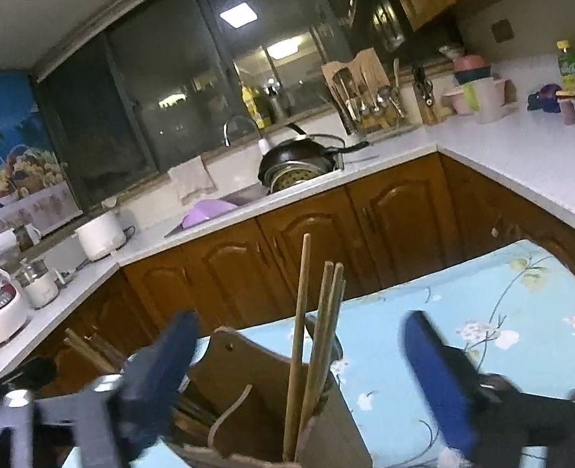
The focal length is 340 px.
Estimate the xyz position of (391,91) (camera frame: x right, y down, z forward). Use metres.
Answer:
(0.437, -0.598, 1.300)

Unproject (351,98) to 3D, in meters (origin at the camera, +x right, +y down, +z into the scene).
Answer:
(0.275, -0.580, 1.366)

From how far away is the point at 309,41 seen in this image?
5.189ft

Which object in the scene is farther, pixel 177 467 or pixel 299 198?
pixel 299 198

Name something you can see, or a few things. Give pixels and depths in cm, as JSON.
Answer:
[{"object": "L-shaped kitchen counter", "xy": [567, 187], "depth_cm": 40.3}]

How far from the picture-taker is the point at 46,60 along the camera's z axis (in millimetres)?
1672

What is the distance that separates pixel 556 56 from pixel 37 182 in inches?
100.68

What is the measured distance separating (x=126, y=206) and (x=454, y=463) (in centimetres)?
202.7

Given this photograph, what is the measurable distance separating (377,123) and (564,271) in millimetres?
1152

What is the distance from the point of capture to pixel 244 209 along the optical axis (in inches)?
48.75

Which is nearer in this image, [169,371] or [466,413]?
[466,413]

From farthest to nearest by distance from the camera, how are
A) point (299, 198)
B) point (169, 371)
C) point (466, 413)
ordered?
point (299, 198) > point (169, 371) > point (466, 413)

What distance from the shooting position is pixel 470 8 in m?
1.003

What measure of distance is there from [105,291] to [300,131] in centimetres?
113.5

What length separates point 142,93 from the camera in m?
1.740

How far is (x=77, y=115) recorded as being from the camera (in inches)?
70.38

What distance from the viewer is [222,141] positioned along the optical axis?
5.924 ft

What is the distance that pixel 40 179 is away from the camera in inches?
65.23
